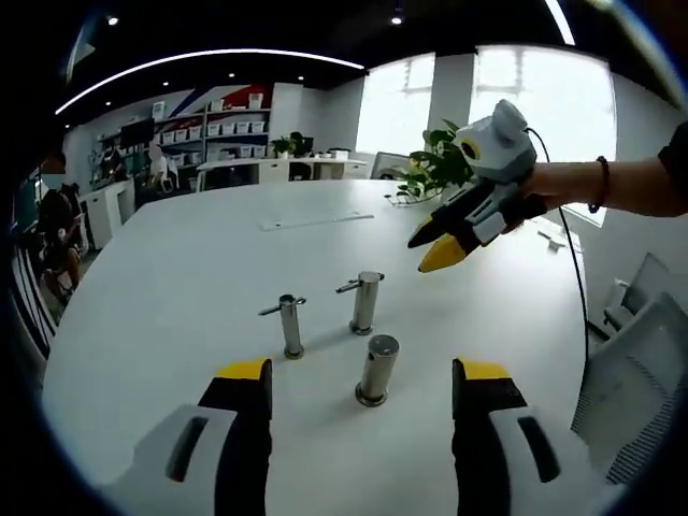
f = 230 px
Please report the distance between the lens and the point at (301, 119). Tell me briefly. The z-distance from the camera to the point at (301, 119) is 459.6 centimetres.
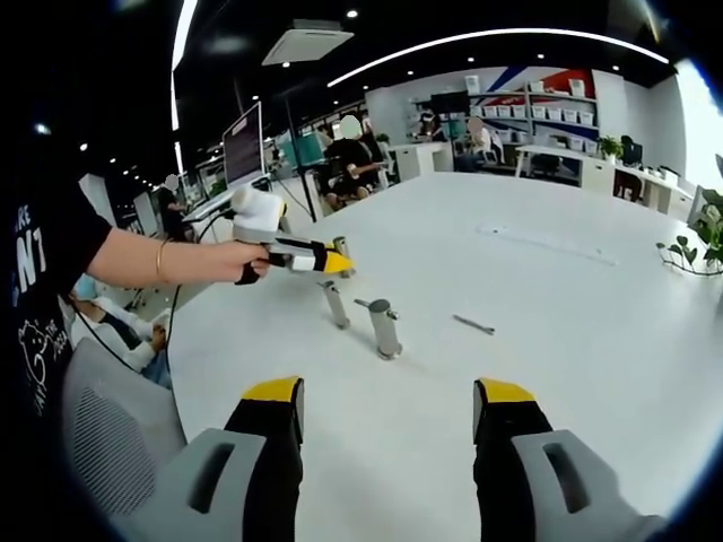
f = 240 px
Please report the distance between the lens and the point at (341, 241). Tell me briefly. The z-distance from the camera to the point at (341, 241) is 35.6 centimetres.
